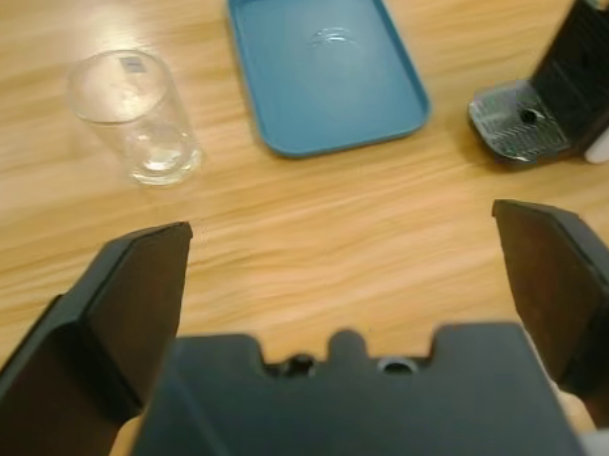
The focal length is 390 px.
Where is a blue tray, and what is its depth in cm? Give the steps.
Position in the image: (331, 76)
Edge pixels: (244, 76), (400, 43)
Span in pixels = sqrt((400 - 244)**2 + (76 - 43)**2) = 159 px
Physical span ~ 16.9 cm
Depth = focal length * physical span / span in pixels = 390 * 16.9 / 159 = 41.5 cm
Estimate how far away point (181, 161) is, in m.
0.34
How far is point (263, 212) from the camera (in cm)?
33.8
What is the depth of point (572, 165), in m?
0.37
